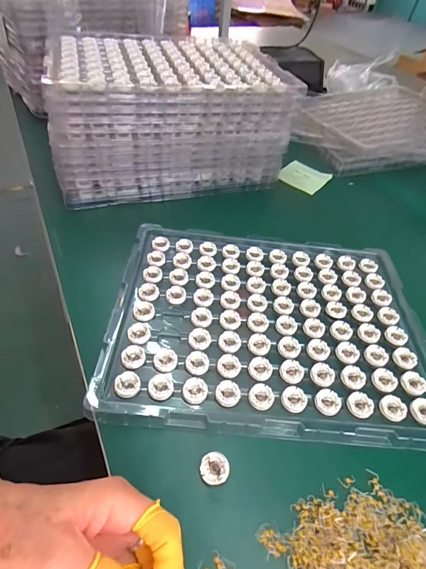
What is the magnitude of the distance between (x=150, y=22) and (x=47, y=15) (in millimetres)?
251

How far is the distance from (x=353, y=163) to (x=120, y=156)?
43.8cm

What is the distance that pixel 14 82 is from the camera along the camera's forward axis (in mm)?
685

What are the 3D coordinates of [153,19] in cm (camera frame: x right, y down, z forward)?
(-13.0, -57.7, 70.7)

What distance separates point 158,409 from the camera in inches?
11.27

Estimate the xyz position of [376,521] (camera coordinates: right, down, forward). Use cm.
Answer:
(12.7, 18.5, 25.3)

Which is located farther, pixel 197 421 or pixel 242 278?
pixel 242 278

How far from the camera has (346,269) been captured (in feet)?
1.430

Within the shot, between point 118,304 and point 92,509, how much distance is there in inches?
7.74

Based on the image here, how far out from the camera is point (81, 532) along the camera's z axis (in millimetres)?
196

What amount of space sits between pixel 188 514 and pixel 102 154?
42.6 cm

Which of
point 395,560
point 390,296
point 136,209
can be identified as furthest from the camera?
point 136,209

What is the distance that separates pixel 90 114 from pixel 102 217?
142 mm

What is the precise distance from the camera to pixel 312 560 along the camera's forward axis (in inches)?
9.11

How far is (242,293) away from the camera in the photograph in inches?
15.30

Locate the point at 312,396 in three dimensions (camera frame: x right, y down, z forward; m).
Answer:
(0.095, 0.108, 0.311)

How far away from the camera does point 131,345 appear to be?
12.80 inches

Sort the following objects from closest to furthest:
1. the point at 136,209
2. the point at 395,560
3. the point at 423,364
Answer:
1. the point at 395,560
2. the point at 423,364
3. the point at 136,209

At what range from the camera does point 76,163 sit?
0.441 m

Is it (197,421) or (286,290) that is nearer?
(197,421)

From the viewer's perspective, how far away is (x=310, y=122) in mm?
663

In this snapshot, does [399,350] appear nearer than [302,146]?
Yes
